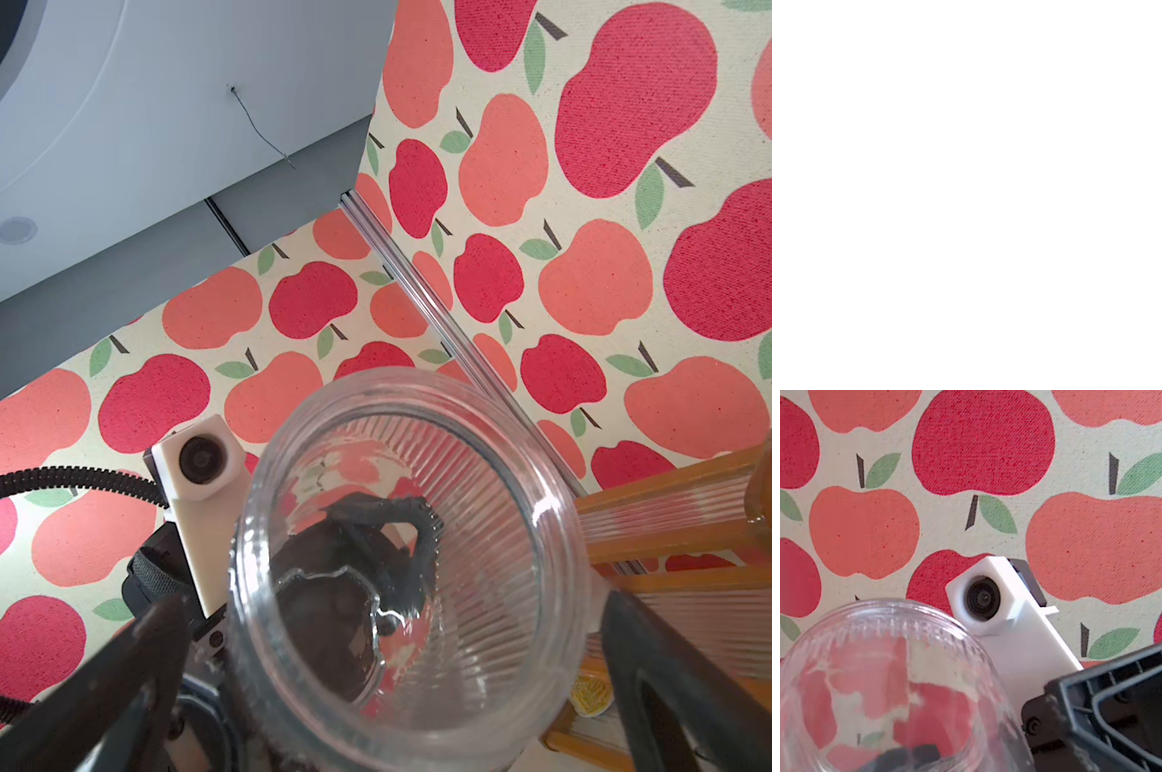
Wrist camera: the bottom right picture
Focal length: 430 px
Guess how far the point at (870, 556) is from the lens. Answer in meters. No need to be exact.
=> About 0.67 m
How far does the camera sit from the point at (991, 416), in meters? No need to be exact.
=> About 0.61 m
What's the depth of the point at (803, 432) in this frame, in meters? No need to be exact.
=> About 0.66 m
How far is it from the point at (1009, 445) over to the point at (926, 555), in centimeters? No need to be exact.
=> About 18 cm
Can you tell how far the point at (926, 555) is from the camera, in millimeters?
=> About 658 mm
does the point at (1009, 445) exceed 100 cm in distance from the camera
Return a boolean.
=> False
